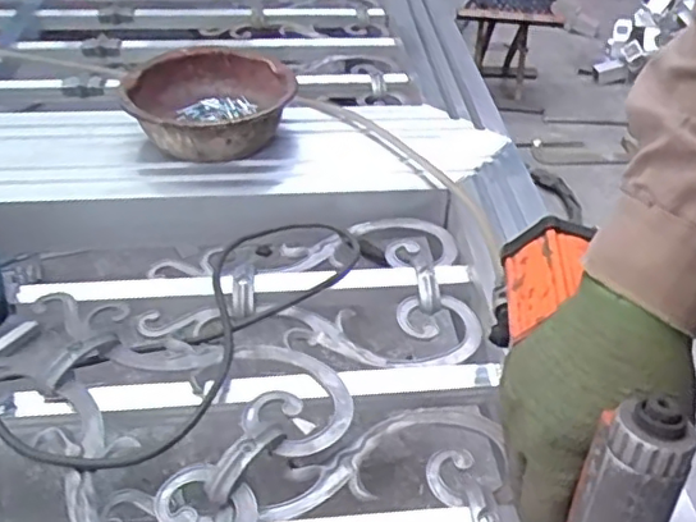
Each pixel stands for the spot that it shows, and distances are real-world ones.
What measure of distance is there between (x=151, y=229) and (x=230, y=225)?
0.082 metres

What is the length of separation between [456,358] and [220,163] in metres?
0.362

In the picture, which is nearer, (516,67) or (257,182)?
(257,182)

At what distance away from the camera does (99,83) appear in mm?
1056

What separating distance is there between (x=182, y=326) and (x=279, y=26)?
2.268ft

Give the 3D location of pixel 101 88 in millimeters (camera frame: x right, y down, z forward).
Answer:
(-349, -245, 1055)

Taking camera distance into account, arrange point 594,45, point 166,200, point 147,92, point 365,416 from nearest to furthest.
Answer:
point 365,416 < point 166,200 < point 147,92 < point 594,45

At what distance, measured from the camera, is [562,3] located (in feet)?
8.332

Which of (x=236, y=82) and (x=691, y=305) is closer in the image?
(x=691, y=305)

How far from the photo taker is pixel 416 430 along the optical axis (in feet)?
1.963

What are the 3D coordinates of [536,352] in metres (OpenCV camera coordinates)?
(0.104, 0.050, 0.393)

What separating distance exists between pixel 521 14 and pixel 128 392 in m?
1.785

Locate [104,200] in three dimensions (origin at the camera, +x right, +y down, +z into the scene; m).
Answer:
(-0.261, -0.065, 0.796)

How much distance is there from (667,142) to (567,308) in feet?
0.339

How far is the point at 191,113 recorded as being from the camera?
0.925 metres

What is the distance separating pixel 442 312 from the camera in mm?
709

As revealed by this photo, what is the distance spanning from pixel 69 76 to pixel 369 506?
81.0 cm

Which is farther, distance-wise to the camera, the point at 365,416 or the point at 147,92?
the point at 147,92

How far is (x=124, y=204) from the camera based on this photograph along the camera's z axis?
79.4 centimetres

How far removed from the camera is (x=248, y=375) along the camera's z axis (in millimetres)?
624

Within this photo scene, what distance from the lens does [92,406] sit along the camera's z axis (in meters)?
0.596

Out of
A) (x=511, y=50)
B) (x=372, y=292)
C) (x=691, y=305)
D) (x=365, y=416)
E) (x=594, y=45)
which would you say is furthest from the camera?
(x=594, y=45)

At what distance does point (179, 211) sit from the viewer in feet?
2.584
